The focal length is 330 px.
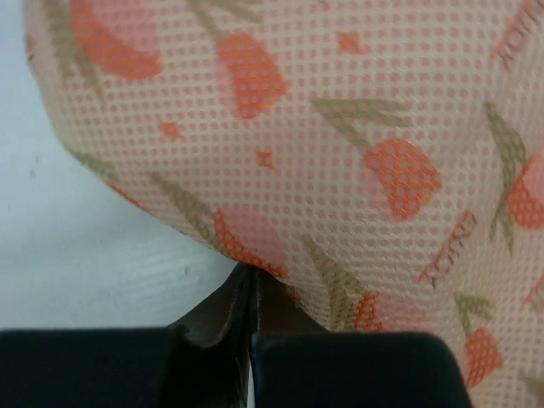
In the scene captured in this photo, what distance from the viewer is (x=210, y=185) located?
0.095m

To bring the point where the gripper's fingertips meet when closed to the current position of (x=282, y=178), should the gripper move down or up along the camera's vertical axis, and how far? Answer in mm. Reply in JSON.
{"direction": "up", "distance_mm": 32}

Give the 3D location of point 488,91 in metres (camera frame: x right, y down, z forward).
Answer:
(0.054, -0.030, 0.084)

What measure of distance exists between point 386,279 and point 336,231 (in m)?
0.021

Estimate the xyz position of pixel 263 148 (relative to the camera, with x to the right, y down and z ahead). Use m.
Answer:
(-0.004, -0.016, 0.091)

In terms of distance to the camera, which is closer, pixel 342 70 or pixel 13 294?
pixel 342 70

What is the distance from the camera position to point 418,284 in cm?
9.5

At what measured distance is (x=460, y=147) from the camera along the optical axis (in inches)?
3.43

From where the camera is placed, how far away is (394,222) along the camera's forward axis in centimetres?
9.0

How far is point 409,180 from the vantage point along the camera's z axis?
0.088m

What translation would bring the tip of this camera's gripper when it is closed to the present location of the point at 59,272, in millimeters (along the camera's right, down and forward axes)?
(-91, 5, 1)

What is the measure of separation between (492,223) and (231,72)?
3.42 inches

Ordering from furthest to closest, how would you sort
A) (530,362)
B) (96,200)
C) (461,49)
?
(96,200) → (530,362) → (461,49)

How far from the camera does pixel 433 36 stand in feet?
0.269

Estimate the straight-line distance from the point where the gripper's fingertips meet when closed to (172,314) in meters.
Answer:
0.048

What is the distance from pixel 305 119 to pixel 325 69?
1.4 centimetres

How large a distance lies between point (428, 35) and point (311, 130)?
37 mm

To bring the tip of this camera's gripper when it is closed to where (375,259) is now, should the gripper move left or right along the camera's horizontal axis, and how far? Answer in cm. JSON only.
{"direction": "right", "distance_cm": 3.6}

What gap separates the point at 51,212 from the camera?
14.5 cm

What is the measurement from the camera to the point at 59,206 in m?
0.144

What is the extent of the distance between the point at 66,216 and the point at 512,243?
0.564 ft

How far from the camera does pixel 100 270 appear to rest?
150mm

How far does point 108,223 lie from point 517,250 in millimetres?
157

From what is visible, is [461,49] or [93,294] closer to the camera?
[461,49]

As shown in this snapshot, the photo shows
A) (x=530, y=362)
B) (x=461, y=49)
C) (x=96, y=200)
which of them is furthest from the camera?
(x=96, y=200)

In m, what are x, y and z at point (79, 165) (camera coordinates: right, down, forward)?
(-0.086, -0.018, 0.142)
